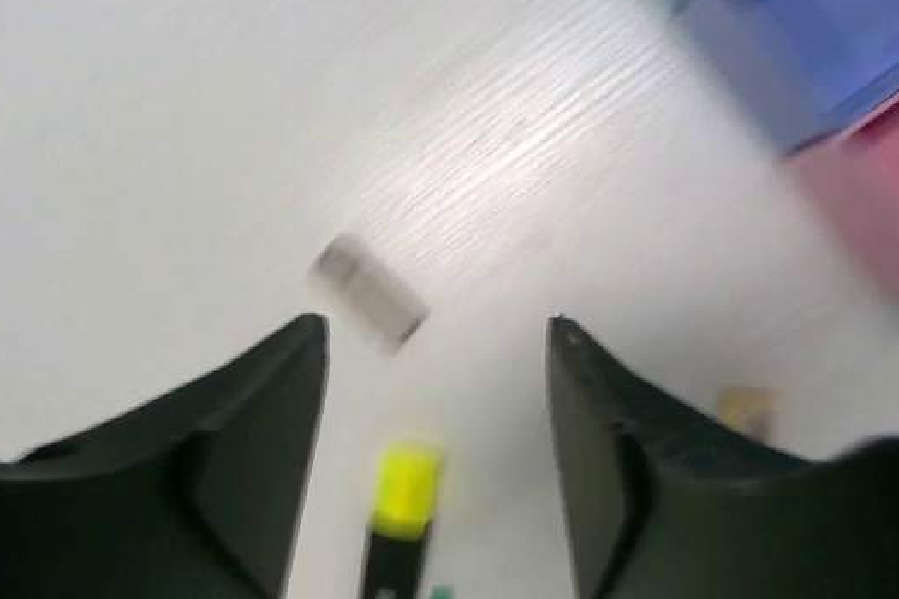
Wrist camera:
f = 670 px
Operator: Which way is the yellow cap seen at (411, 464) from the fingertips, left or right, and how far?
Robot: Left: 1.6 cm
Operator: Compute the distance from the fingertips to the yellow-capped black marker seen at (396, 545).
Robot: 19.6 cm
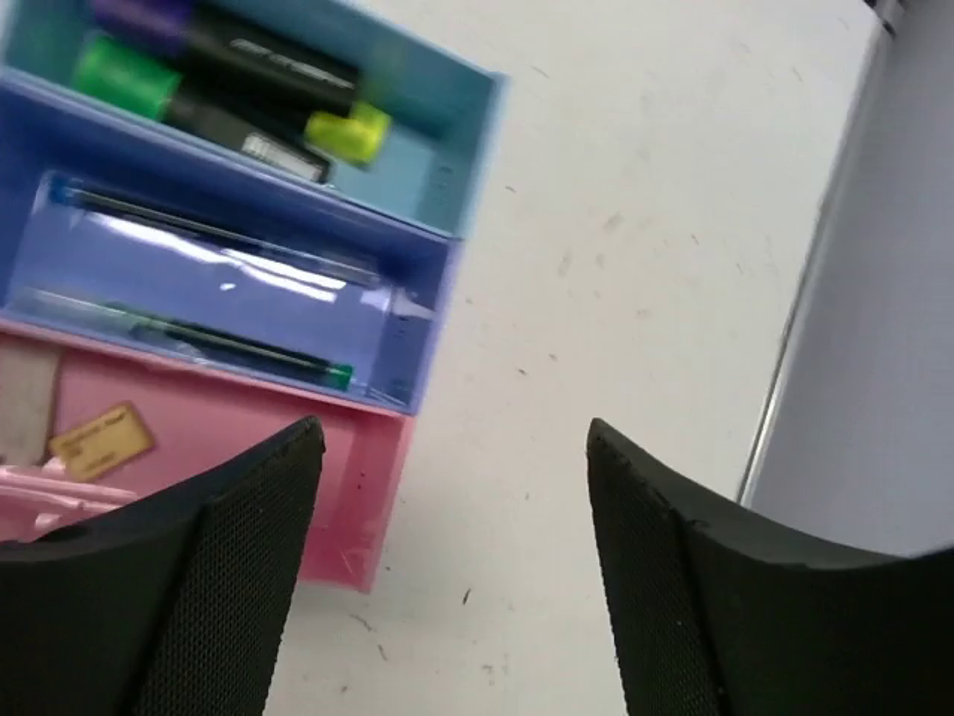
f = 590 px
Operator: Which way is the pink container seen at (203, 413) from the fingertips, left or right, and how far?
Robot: Left: 12.2 cm
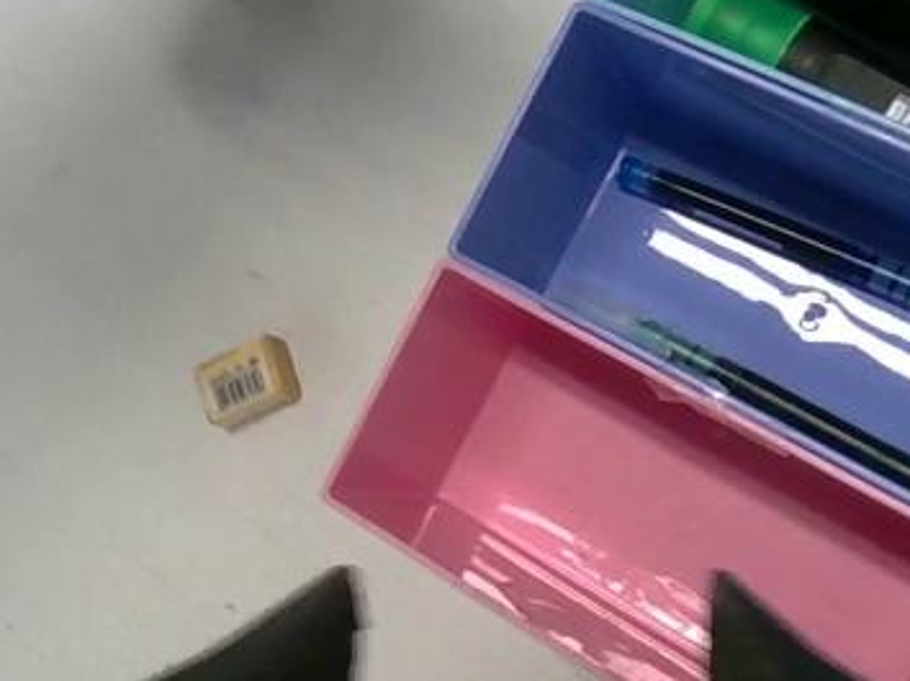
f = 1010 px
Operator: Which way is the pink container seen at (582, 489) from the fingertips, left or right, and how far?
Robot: Right: 0.8 cm
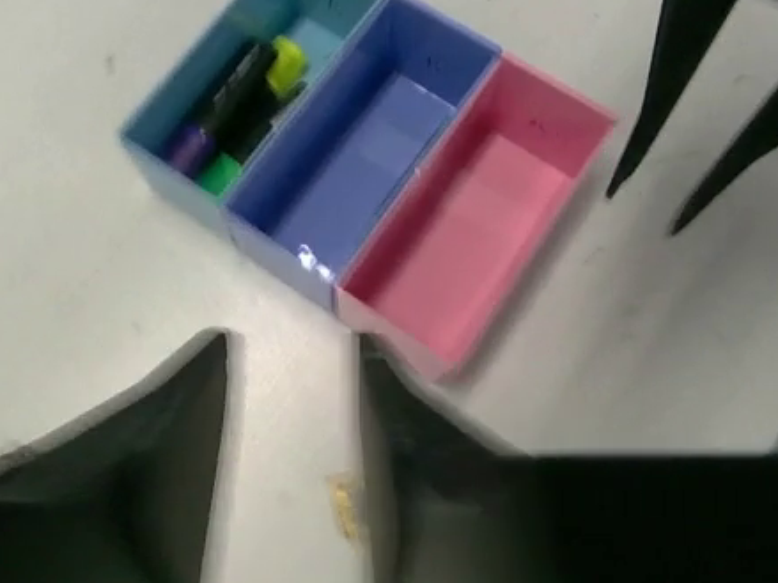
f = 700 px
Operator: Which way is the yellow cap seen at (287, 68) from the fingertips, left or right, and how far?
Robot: Left: 1.5 cm
